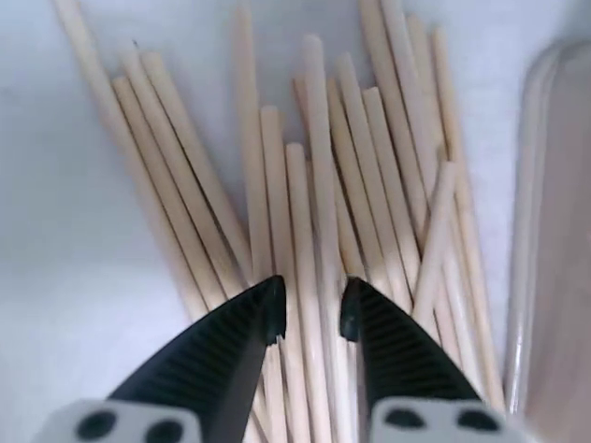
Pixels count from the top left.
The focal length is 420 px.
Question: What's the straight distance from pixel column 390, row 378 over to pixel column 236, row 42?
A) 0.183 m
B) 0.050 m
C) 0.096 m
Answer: C) 0.096 m

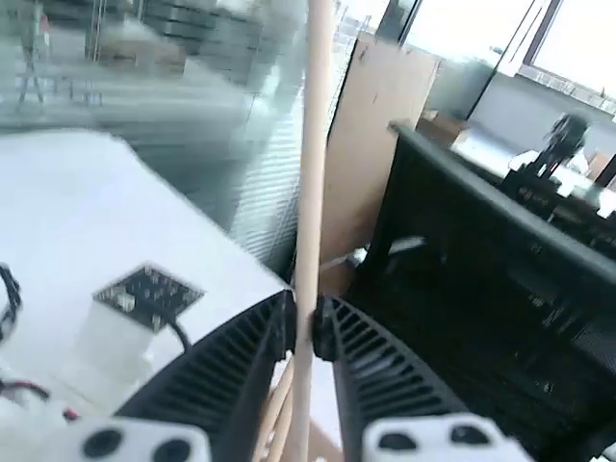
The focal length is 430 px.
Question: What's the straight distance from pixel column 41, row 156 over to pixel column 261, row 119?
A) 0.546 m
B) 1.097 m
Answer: A) 0.546 m

